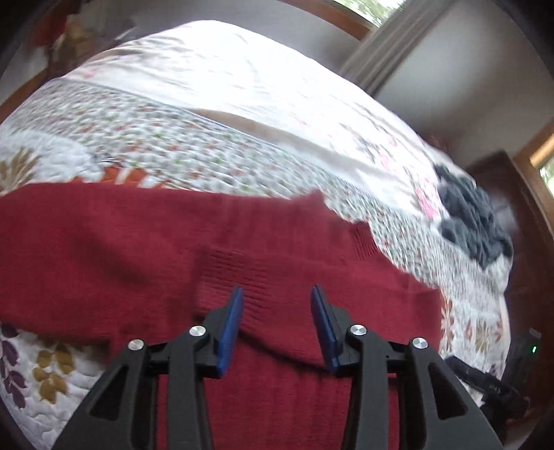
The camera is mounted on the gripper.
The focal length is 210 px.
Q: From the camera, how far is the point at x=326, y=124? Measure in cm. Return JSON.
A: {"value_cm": 48.4}
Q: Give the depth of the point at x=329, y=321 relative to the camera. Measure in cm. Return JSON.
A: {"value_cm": 8.5}
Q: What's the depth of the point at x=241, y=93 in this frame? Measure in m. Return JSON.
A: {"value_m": 0.390}
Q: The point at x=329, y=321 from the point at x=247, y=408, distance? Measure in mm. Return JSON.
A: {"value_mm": 129}
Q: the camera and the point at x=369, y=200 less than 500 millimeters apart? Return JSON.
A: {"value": true}
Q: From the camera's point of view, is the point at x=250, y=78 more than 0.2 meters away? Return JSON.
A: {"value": true}
